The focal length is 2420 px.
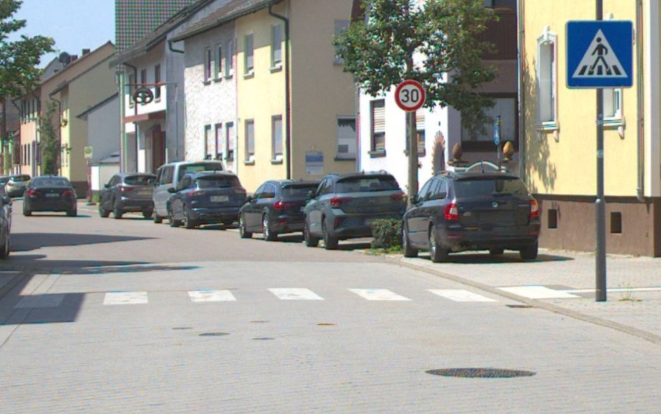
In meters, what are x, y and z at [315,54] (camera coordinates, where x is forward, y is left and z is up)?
(70.64, 0.42, 4.41)

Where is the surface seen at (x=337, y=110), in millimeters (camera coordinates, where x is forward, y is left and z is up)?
(70746, -220, 2770)

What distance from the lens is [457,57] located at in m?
47.0

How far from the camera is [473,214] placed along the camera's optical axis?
129 ft

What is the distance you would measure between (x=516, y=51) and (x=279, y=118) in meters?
24.7

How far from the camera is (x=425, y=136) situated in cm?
5696

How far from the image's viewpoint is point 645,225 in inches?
1602

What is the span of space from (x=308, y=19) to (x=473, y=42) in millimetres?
24256

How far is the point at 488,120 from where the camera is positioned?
46.2m

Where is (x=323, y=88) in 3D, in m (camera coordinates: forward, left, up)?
(70.69, 0.20, 3.42)

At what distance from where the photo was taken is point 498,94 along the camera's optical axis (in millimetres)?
54311

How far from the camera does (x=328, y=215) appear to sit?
52.0m

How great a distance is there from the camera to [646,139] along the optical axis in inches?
1581

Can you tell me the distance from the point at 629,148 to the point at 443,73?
572 centimetres

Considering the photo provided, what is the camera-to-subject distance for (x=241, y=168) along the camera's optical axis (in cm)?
7036
